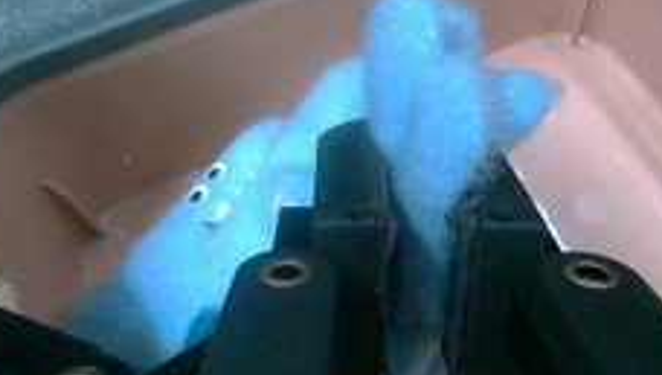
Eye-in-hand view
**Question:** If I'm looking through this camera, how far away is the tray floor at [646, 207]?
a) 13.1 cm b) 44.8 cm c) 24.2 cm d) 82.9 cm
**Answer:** c

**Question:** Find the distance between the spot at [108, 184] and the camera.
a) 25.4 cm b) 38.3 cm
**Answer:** a

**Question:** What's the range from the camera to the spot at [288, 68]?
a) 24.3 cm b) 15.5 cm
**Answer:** a

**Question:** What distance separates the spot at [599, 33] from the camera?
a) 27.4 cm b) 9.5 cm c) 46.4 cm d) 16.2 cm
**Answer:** a

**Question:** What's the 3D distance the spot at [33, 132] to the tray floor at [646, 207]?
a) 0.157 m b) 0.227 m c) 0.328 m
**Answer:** b

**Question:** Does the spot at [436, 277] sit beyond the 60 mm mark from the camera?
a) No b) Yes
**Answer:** b

